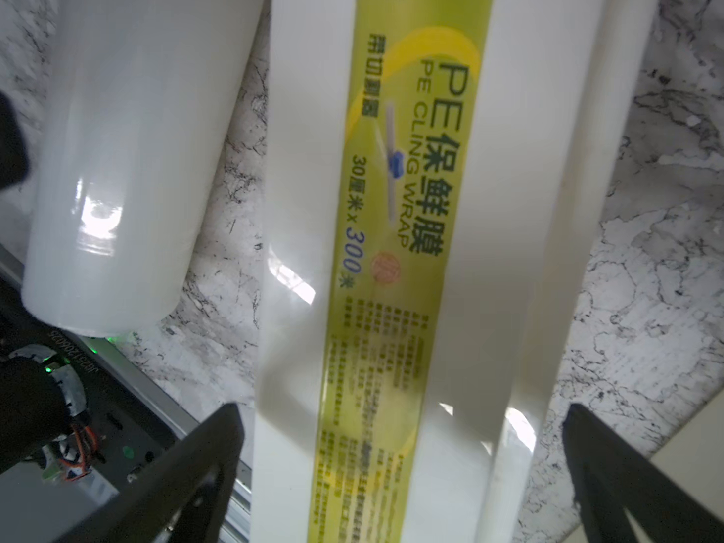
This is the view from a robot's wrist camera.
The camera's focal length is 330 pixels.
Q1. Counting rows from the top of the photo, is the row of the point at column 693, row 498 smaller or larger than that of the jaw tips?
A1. larger

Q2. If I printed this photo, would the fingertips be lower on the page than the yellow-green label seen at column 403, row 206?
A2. yes

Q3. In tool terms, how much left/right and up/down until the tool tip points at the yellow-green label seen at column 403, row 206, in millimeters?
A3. left 1, up 59

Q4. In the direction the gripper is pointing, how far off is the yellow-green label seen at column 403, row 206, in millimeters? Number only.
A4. 12

